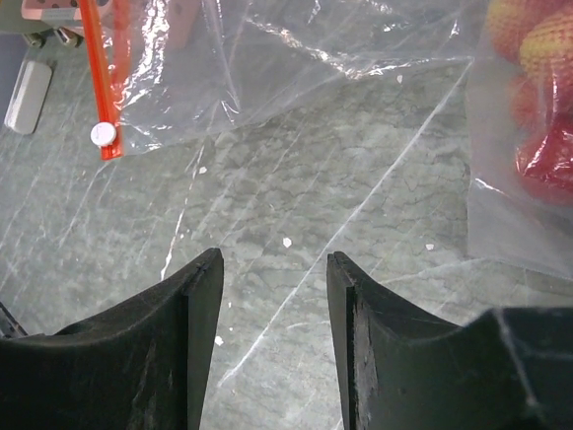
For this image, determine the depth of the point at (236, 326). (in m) 0.288
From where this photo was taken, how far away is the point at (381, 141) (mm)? 244
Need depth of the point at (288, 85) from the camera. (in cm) 29.5
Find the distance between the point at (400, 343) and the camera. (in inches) 2.5
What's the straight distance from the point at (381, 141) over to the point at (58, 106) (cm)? 47.7
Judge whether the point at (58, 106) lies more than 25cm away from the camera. yes
